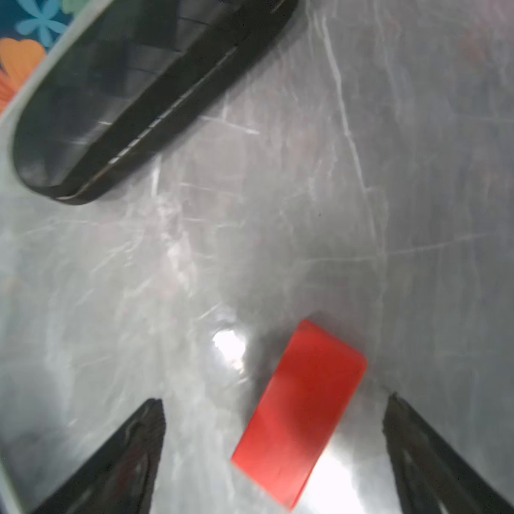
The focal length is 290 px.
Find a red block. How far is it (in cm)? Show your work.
Position in the image: (314, 382)
Endpoints: (260, 485), (336, 339)
Size in pixels = sqrt((336 - 260)^2 + (485 - 339)^2) = 165 px
Physical size ≈ 5.9 cm
Distance = focal length * physical size / size in pixels = 290 * 5.9 / 165 = 10.4 cm
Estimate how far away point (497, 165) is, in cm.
11.2
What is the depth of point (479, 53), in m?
0.117
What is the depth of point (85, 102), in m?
0.122
